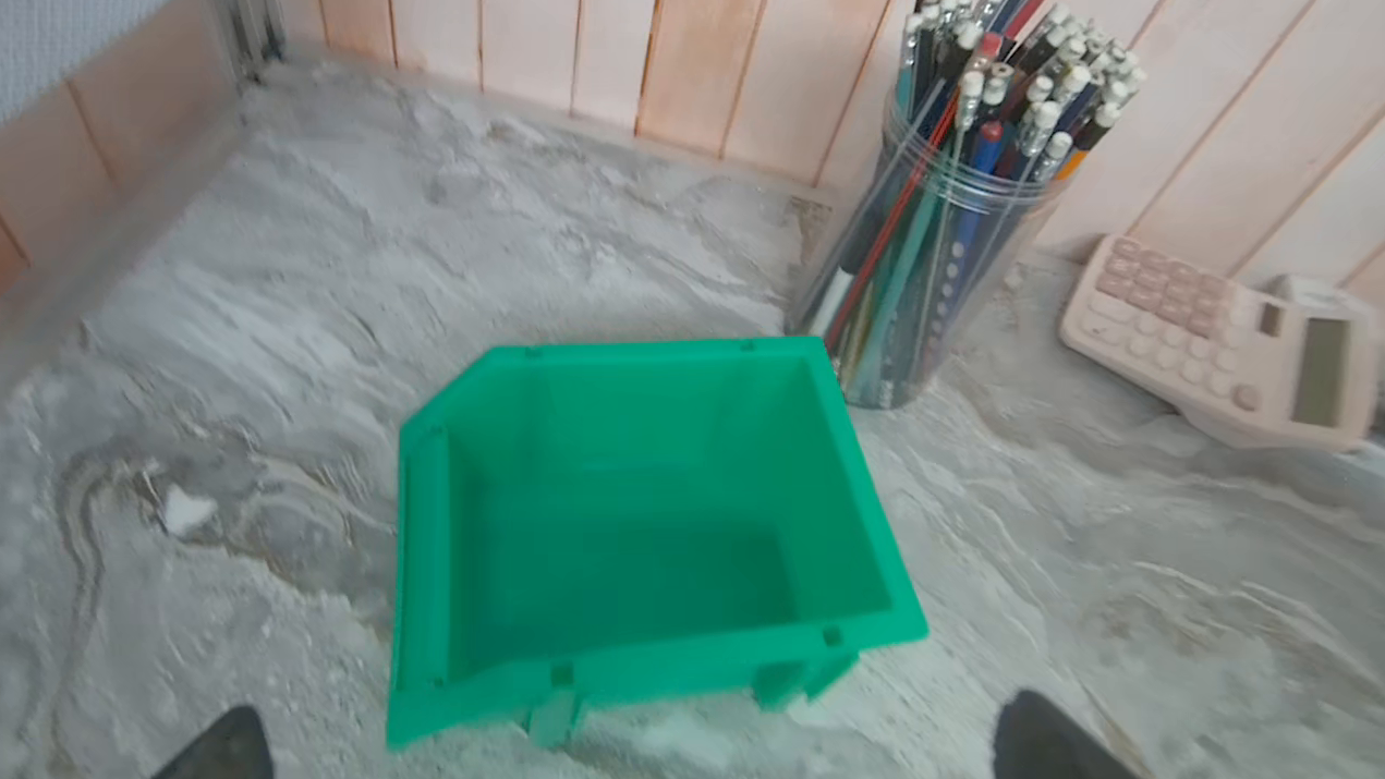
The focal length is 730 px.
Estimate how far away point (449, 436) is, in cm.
30.5
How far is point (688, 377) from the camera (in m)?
0.319
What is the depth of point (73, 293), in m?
0.390
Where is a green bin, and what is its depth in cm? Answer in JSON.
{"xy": [642, 516], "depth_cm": 34.1}
